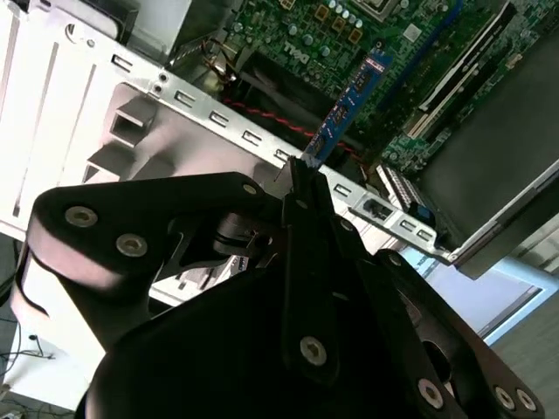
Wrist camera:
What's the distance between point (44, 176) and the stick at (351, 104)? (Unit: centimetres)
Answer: 41.7 centimeters.
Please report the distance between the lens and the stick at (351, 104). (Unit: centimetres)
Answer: 15.2 centimeters.
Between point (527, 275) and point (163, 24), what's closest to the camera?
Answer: Point (163, 24).
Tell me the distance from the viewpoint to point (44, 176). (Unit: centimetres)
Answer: 42.1 centimeters.
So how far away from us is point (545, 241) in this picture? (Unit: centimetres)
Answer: 44.3 centimeters.
